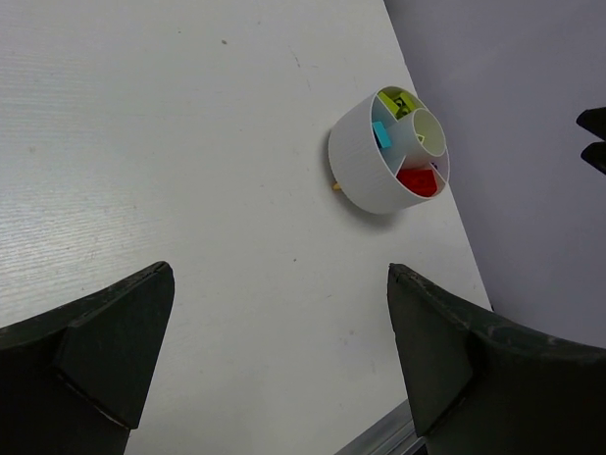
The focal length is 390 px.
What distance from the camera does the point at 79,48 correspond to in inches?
13.63

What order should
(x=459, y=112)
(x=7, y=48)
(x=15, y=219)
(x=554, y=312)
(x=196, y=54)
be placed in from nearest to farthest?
(x=15, y=219)
(x=7, y=48)
(x=196, y=54)
(x=554, y=312)
(x=459, y=112)

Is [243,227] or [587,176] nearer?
[243,227]

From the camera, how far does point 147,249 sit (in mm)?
338

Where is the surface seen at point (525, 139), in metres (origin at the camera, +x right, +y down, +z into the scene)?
(0.365, -0.145, 0.638)

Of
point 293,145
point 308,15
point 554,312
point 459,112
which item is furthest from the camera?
point 459,112

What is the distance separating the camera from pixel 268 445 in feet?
1.180

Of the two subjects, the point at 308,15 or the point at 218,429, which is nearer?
the point at 218,429

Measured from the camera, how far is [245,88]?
0.456 m

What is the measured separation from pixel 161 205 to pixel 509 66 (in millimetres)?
602

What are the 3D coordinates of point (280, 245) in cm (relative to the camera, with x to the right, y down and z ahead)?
(-2.5, 2.0, 42.8)

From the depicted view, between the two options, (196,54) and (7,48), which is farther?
(196,54)

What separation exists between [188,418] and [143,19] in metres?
0.394

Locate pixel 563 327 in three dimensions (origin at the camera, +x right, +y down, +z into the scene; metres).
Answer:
(0.431, 0.165, 0.642)

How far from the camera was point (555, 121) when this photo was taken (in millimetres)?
604

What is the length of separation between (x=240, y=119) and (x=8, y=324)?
0.295 m

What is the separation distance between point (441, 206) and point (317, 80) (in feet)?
0.967

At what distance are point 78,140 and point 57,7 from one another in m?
0.131

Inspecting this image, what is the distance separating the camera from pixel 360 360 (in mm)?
456

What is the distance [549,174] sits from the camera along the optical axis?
2.035ft

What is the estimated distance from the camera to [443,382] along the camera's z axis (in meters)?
0.094

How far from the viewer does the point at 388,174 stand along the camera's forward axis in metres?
0.430

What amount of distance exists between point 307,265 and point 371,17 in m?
0.489
